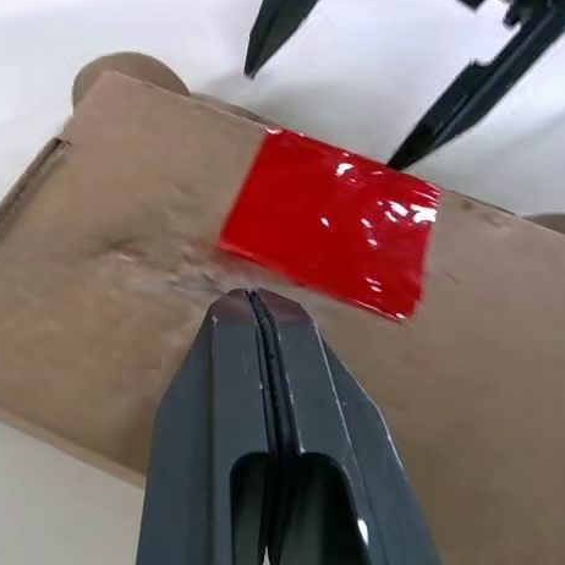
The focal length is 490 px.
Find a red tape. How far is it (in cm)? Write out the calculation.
Pixel: (327, 217)
Endpoints: (245, 185), (425, 256)
Size in pixels = √((425 − 245)² + (256 − 185)²) = 193 px
Physical size ≈ 4.6 cm
Depth = focal length × physical size ÷ size in pixels = 490 × 4.6 ÷ 193 = 11.7 cm
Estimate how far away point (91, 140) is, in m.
0.122
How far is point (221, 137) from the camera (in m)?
0.125
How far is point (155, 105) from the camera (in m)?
0.131
